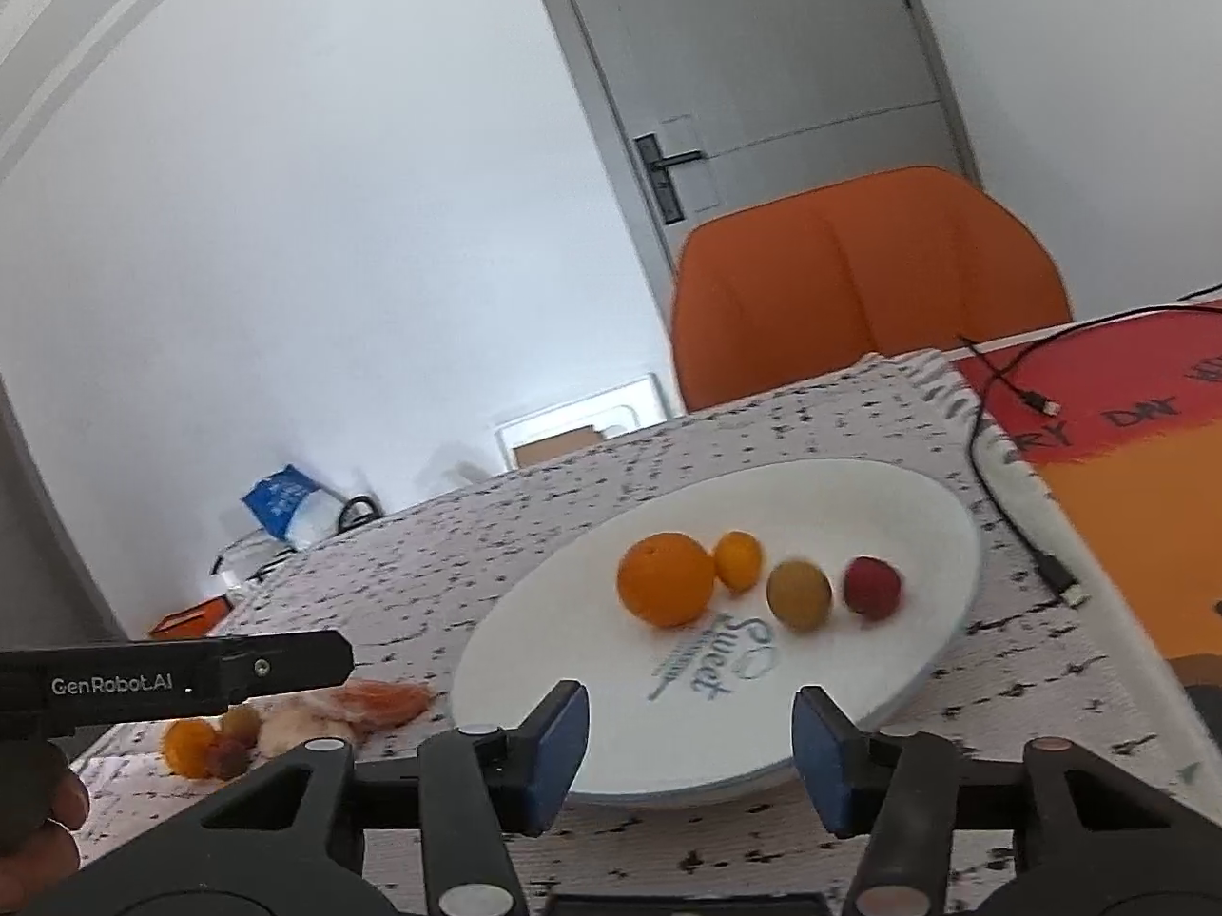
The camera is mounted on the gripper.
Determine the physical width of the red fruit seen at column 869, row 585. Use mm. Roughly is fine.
23
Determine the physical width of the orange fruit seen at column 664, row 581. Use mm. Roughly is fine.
41
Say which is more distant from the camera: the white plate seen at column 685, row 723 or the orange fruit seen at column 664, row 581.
orange fruit
